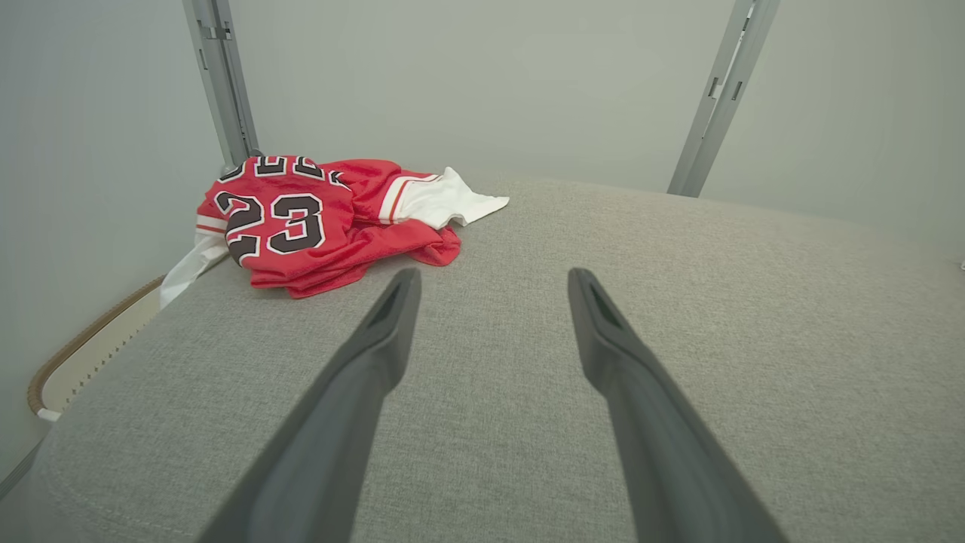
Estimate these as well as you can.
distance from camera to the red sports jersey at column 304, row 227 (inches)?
roughly 12.3 inches
